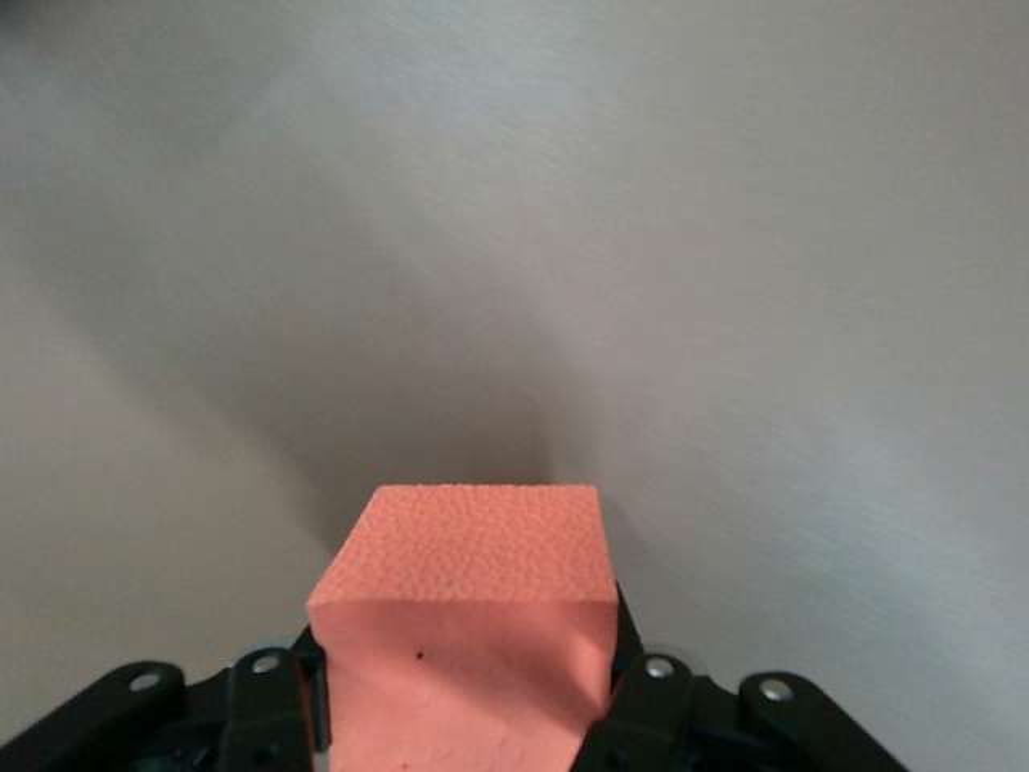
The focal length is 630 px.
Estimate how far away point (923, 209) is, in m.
0.17
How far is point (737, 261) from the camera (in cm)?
18.1
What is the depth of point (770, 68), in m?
0.17
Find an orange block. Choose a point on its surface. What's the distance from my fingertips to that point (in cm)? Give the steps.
Where the fingertips would meet: at (480, 628), depth ≈ 16.4 cm
Orange block: at (462, 611), depth ≈ 11.2 cm
Forward = object depth - fingertip depth = 11.2 - 16.4 = -5.2 cm
Right of the fingertips ≈ 0.0 cm
Down from the fingertips ≈ -2.3 cm
Total distance = √(forward² + right² + down²) = √((-5.2)² + 0.0² + (-2.3)²) = 5.7 cm
